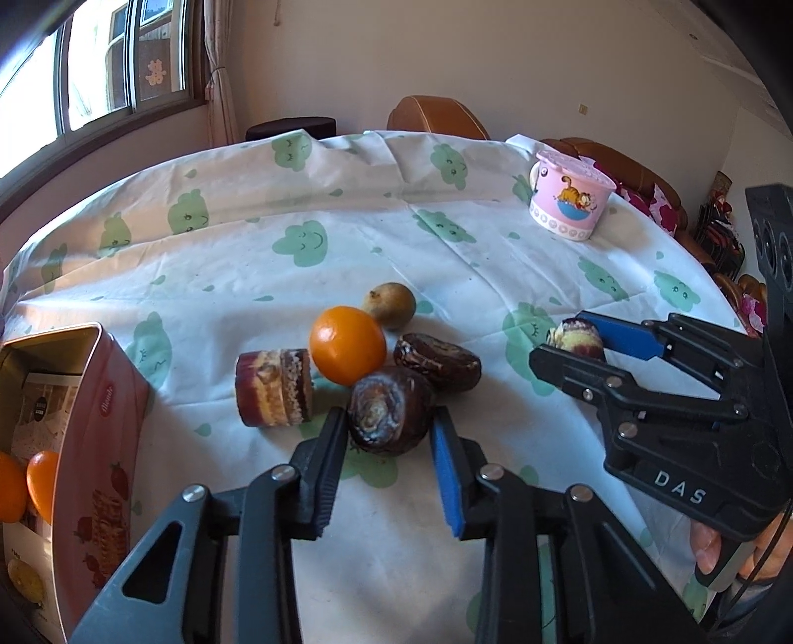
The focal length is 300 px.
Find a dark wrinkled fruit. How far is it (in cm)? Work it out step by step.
Position in the image: (389, 416)
Edge pixels: (378, 453), (402, 367)
Apparent size = sqrt((402 - 378)^2 + (453 - 367)^2) = 89 px
Actual size: about 3.4 cm
Distance = focal length * actual size / apparent size = 300 * 3.4 / 89 = 11.5 cm
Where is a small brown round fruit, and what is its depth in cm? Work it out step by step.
Position in the image: (389, 305)
Edge pixels: (373, 288), (410, 321)
Apparent size = sqrt((410 - 373)^2 + (321 - 288)^2) = 50 px
Actual size: about 2.7 cm
Distance = focal length * actual size / apparent size = 300 * 2.7 / 50 = 16.2 cm
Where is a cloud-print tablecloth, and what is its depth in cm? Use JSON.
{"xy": [298, 208], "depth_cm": 25.8}
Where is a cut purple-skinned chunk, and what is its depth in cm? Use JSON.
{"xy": [273, 387], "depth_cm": 10.8}
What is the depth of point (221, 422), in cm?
12.3
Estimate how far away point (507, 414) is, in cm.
14.0
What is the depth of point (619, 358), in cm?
17.1
